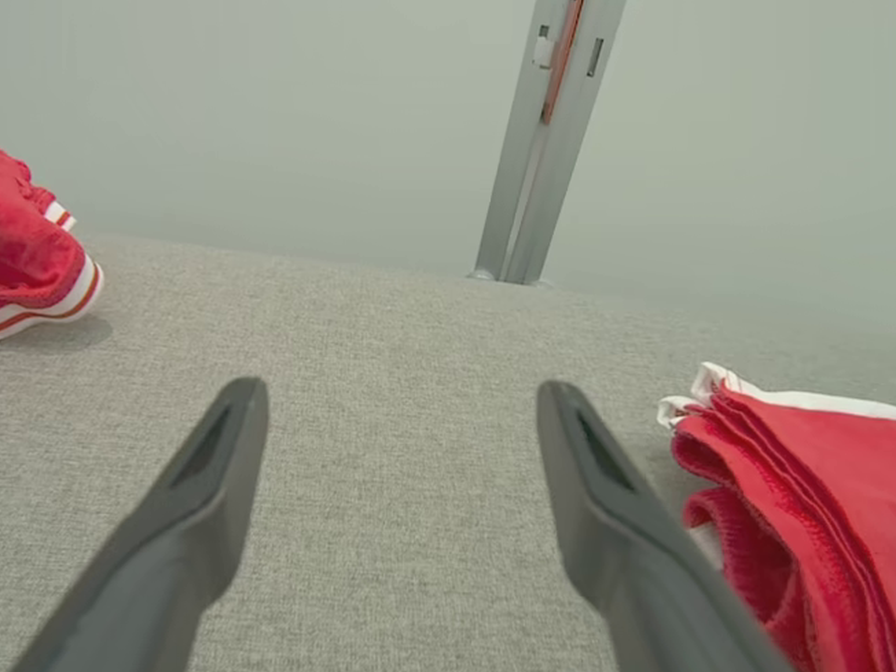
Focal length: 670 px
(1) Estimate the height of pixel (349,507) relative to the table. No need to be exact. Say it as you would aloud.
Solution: Zero centimetres.
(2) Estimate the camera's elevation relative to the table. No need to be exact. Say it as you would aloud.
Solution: Nineteen centimetres.
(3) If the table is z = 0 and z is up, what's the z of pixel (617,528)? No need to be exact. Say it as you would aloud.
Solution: Thirteen centimetres.
